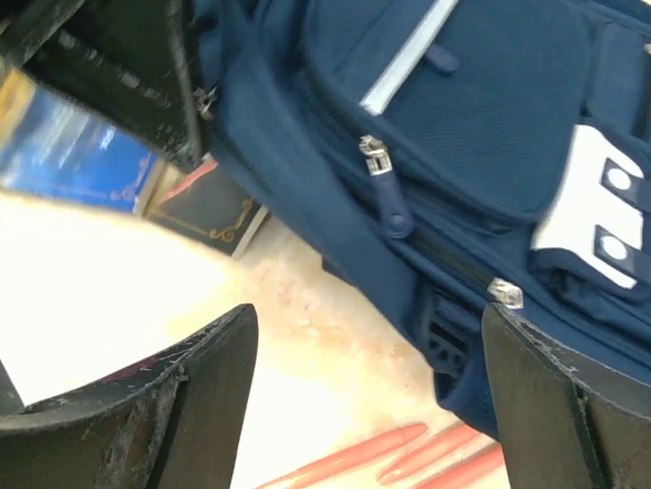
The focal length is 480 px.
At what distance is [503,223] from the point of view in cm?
22.9

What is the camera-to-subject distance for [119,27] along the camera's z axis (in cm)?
18.9

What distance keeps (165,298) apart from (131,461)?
284 millimetres

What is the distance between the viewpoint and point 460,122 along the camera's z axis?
0.783 feet

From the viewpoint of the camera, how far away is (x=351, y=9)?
24.1 cm

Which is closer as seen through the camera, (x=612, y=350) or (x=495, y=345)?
(x=495, y=345)

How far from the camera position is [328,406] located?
12.16 inches

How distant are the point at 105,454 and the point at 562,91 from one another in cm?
30.7

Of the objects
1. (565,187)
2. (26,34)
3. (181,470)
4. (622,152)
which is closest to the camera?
(181,470)

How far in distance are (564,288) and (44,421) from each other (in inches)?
8.91

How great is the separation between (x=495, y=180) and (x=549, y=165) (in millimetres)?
41

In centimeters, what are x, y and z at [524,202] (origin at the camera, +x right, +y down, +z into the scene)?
(9.9, -2.1, 22.9)

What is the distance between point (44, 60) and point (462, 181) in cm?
17.7

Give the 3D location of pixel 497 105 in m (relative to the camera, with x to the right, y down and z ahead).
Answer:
(0.095, -0.076, 0.254)

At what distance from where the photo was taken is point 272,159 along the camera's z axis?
21.2 cm

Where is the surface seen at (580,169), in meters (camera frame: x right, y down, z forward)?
(0.151, -0.045, 0.268)

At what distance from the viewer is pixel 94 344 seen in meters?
0.336

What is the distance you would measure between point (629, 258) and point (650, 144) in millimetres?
105

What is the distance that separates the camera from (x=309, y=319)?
334 millimetres

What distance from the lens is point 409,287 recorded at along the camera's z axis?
0.214 metres

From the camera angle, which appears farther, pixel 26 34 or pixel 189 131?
pixel 189 131

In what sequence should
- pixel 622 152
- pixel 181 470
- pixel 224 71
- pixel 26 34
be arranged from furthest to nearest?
1. pixel 622 152
2. pixel 224 71
3. pixel 26 34
4. pixel 181 470

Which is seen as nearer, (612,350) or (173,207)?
(612,350)
